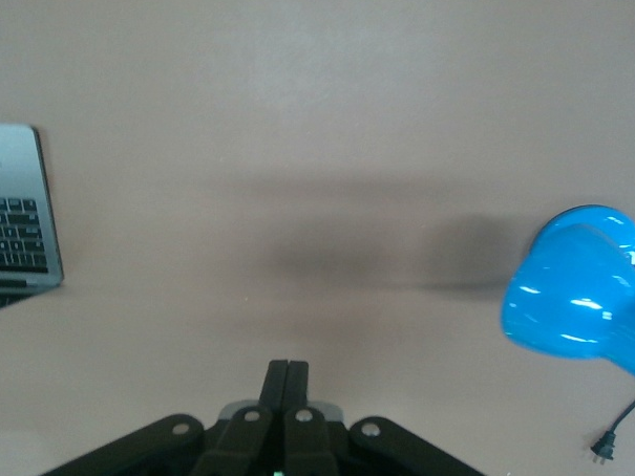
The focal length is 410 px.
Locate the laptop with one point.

(x=16, y=222)

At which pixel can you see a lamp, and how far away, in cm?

(x=577, y=296), 29.0 cm

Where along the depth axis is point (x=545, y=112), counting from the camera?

about 47.7 cm

